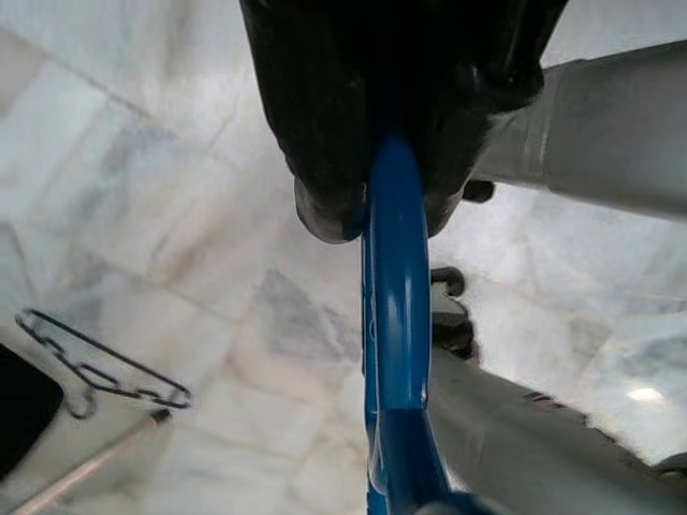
nearer of point (302,425) and the blue bar at (396,322) = blue bar at (396,322)
nearer of point (630,470) and point (163,145) = point (630,470)
nearer of point (121,117) and point (644,143) = point (644,143)
distance from camera to point (130,302) (inches) = 32.9
point (48,52) z distance from camera (inches) = 28.4
the blue bar at (396,322) distance from point (644,143) (inches) = 8.0
line length point (302,425) to point (48,52) (inches) = 33.2
point (130,302)–point (163,145) distance (inches) = 12.3
